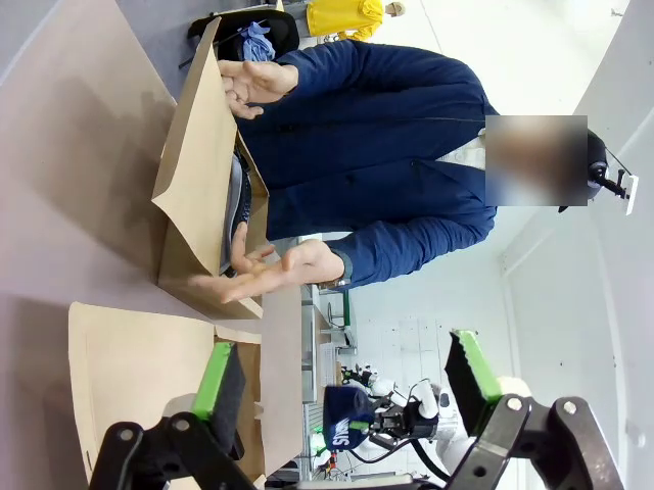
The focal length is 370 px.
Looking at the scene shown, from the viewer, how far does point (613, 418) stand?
190.8cm

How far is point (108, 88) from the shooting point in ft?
1.087

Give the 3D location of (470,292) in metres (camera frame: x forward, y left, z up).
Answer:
(3.911, -1.603, -0.469)

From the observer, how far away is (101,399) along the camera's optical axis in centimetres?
22.1

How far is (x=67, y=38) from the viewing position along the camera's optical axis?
0.254 m

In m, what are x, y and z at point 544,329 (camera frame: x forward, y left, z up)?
(3.122, -2.111, -0.766)

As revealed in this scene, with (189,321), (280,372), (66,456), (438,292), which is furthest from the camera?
(438,292)

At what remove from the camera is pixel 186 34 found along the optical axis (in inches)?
73.21

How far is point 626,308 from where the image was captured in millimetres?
1952

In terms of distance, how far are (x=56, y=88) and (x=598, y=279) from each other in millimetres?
3155

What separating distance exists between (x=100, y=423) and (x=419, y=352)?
12.694 feet

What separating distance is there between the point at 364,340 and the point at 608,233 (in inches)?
103.93

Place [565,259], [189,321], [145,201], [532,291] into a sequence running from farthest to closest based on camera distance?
1. [532,291]
2. [565,259]
3. [145,201]
4. [189,321]

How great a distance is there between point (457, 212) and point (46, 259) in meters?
0.692

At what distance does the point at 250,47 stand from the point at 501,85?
2082mm

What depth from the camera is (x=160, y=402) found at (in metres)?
0.279

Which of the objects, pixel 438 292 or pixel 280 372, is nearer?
pixel 280 372

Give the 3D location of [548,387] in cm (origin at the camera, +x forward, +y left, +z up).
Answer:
(290.8, -209.6, -129.8)

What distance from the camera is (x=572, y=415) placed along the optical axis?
7.9 centimetres

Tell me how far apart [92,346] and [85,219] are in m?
0.140

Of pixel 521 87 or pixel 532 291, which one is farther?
pixel 532 291

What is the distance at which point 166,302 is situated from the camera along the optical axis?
17.45 inches

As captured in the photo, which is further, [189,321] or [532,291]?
[532,291]
